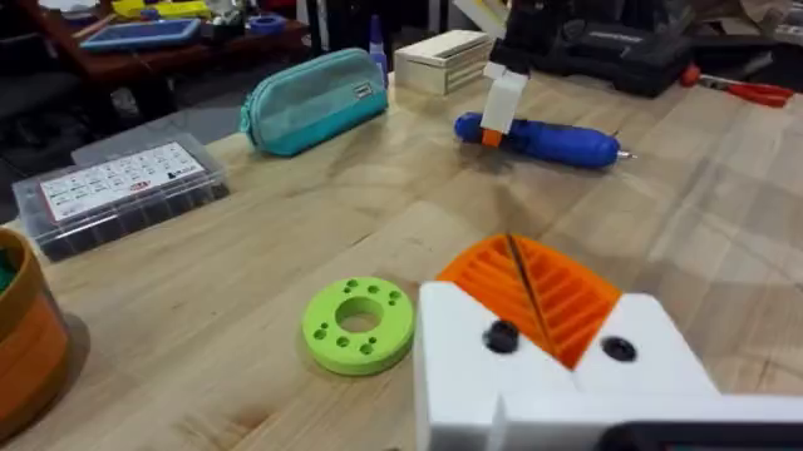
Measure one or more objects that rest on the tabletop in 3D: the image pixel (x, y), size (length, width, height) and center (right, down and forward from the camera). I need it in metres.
1. green plastic disc: [340, 351], [0.085, 0.084, 0.022], [-0.033, 0.082, 0.362] m

